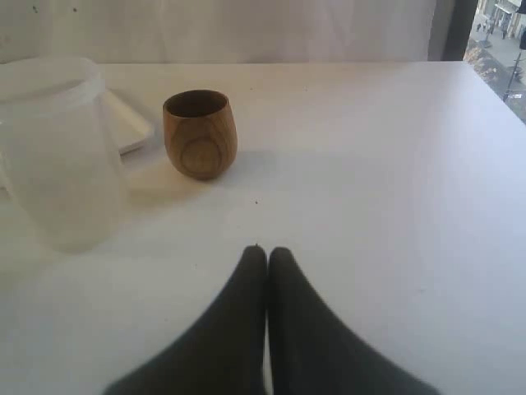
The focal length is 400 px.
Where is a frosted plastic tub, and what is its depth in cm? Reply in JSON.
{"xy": [53, 147], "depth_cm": 31.1}
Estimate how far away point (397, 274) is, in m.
0.339
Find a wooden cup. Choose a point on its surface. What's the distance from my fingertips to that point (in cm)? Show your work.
Where the fingertips would meet: pixel (267, 292), depth ≈ 12.0 cm
Wooden cup: pixel (200, 132), depth ≈ 41.9 cm
Ahead = object depth − fingertip depth = 41.9 − 12.0 = 29.9 cm
Right of the fingertips ≈ -6.5 cm
Down from the fingertips ≈ -8.0 cm
Distance = √(ahead² + right² + down²) = √(29.9² + (-6.5)² + (-8.0)²) = 31.6 cm
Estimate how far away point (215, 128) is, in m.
0.423
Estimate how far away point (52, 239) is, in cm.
36.7
